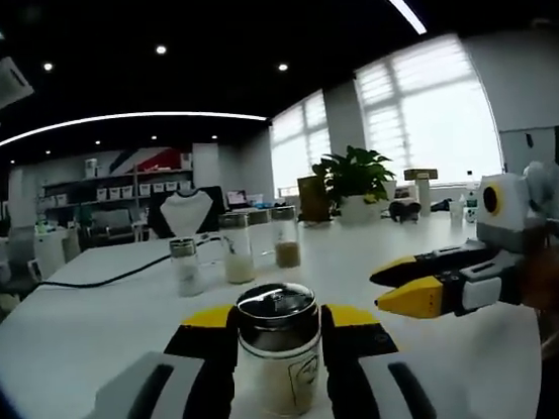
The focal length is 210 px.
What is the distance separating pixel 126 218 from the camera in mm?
3657

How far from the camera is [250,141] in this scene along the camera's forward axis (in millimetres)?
5232

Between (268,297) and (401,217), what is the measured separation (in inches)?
33.15

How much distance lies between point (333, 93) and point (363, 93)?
54.3cm

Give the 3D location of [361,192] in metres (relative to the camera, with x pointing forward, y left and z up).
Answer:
(0.925, -0.376, 0.080)

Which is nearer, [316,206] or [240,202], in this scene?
[316,206]

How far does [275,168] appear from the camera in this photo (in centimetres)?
445.8

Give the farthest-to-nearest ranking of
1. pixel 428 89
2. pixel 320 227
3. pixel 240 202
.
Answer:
pixel 240 202 → pixel 428 89 → pixel 320 227

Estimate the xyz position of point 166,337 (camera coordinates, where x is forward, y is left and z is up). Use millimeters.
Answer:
(183, 129, -144)

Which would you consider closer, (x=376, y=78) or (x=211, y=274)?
(x=211, y=274)

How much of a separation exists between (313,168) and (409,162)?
174.1cm

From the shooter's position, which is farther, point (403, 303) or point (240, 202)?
point (240, 202)

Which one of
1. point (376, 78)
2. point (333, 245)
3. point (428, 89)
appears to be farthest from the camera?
point (376, 78)

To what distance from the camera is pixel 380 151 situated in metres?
2.419

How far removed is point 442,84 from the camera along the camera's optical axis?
1515 mm

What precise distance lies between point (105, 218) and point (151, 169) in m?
1.616

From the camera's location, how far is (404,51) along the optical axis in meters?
1.763

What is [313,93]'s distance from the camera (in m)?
3.246

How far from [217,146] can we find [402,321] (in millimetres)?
5651

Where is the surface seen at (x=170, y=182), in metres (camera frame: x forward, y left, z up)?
(4.547, 2.587, 0.655)

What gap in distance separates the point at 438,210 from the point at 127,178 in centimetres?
549.0

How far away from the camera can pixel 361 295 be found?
26.3 cm

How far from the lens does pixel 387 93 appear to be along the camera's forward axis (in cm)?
215.5
